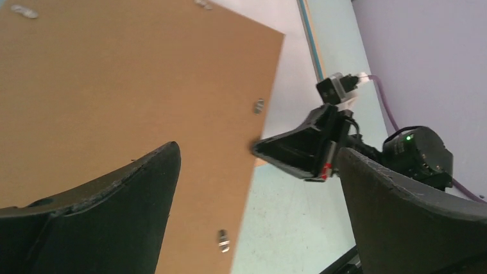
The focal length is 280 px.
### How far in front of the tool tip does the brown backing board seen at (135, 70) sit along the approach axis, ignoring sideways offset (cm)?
About 16.3 cm

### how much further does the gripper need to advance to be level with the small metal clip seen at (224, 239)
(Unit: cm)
About 0.9 cm

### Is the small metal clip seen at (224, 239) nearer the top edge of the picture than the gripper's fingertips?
No

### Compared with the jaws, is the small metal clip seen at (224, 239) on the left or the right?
Left

